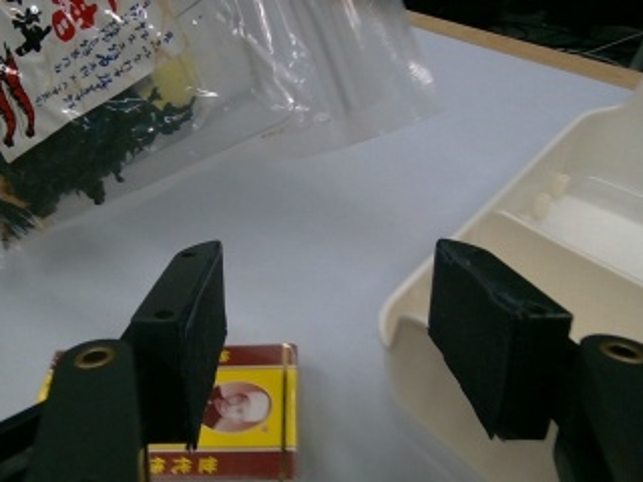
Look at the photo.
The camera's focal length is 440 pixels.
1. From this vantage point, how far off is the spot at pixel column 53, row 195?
That's 212 mm.
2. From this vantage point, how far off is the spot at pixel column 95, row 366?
That's 61 mm.
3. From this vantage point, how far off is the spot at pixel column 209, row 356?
That's 82 mm.
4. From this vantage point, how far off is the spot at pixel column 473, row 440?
That's 163 mm.
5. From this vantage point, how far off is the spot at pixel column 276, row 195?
That's 310 mm.
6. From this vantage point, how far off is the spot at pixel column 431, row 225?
That's 286 mm.
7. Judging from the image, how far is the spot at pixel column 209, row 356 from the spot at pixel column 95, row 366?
About 24 mm.
